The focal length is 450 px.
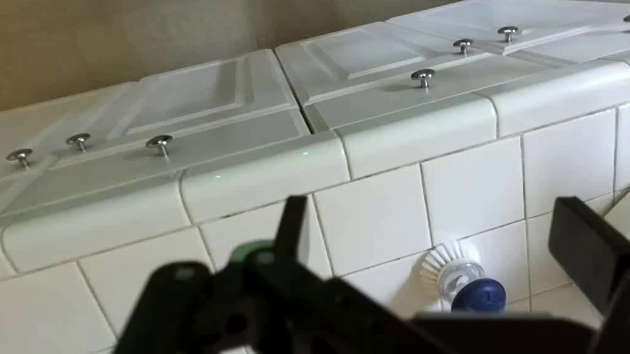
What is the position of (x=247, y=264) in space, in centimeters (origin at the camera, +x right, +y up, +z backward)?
(-1.7, -2.2, -11.5)

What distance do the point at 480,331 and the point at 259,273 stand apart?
5.2 centimetres

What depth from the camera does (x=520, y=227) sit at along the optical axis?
1.651 feet

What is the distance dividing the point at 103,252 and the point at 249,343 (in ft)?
1.193

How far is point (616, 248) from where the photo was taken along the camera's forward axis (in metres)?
0.121

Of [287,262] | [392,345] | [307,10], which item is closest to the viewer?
[392,345]

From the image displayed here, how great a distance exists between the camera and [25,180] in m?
0.533

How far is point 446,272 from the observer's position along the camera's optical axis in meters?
0.479

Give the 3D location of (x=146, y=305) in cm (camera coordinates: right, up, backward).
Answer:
(-3.6, -2.7, -10.0)

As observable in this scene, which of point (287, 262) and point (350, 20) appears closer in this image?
point (287, 262)

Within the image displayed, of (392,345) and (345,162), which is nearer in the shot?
(392,345)

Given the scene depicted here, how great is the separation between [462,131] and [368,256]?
16.4 cm

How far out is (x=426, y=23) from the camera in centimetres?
88.2

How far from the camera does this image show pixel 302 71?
28.89 inches

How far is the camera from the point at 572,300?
0.558 m

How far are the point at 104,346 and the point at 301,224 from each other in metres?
0.425

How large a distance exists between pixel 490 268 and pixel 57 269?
44.5 centimetres

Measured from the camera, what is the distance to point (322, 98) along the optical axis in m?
0.573

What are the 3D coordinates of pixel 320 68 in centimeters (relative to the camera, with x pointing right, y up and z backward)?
(1.0, 17.4, -72.5)

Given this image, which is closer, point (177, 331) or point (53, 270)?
point (177, 331)

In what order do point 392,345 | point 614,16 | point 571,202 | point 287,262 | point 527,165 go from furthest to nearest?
point 614,16, point 527,165, point 571,202, point 287,262, point 392,345

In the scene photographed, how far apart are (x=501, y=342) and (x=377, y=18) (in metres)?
1.174

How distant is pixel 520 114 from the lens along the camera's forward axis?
1.473 ft
